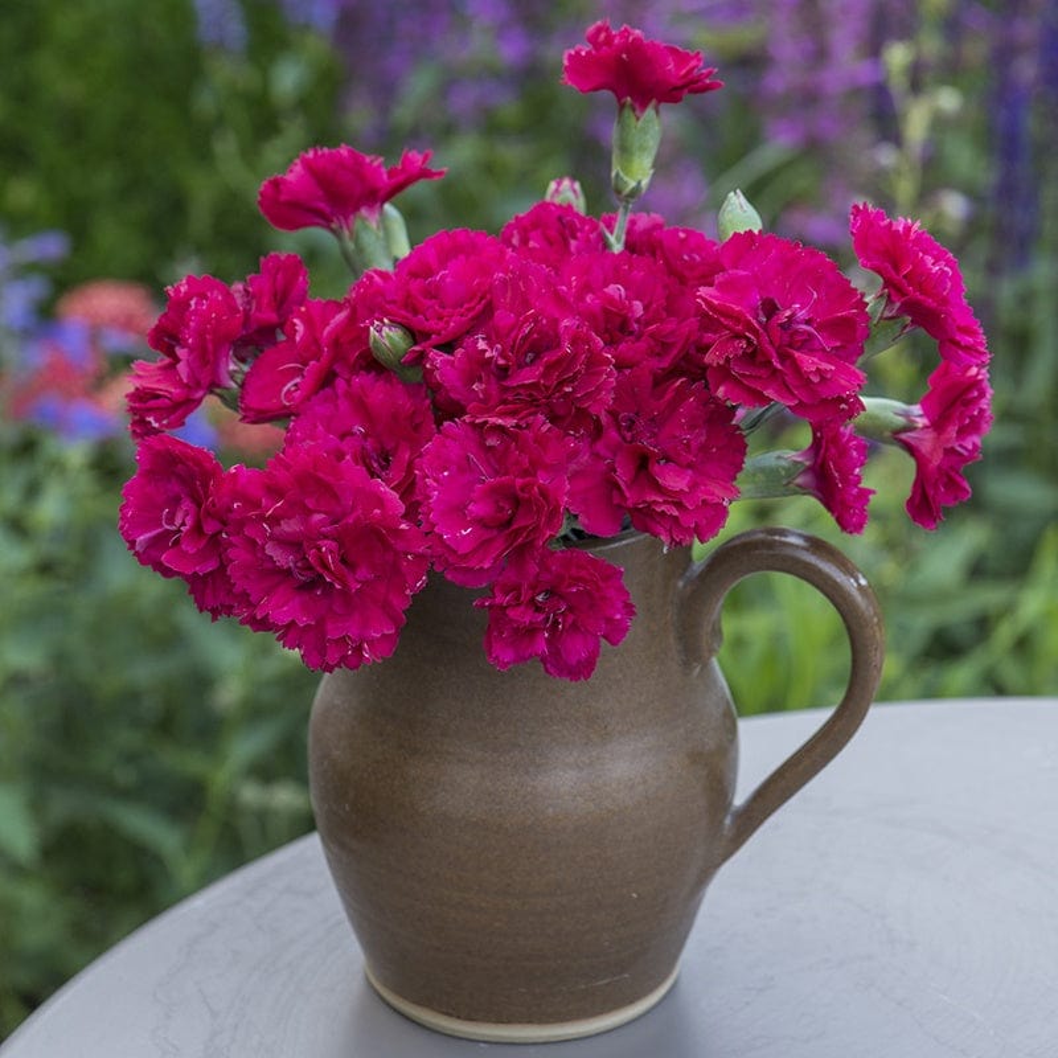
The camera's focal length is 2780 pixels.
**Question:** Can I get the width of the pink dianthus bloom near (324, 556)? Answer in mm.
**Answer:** 52 mm

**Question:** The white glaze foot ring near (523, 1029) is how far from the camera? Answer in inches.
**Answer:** 29 in

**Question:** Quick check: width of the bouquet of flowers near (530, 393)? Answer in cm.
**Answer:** 21 cm

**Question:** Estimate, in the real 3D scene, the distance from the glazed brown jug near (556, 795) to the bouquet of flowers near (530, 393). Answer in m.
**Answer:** 0.11 m

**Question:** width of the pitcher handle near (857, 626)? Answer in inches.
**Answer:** 2 in

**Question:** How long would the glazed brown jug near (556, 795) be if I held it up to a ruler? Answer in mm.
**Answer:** 160 mm

